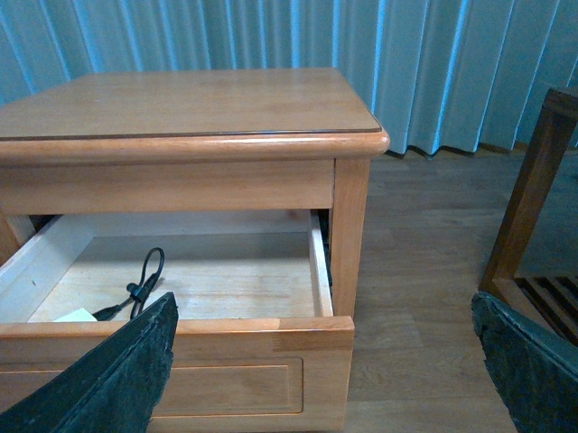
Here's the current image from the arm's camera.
The drawer at pixel (226, 329) is at a depth of 0.27 m.
The charger at pixel (144, 285) is at a depth of 0.46 m.
The spot at pixel (463, 152) is at a depth of 1.70 m.
The spot at pixel (427, 364) is at a depth of 0.71 m.
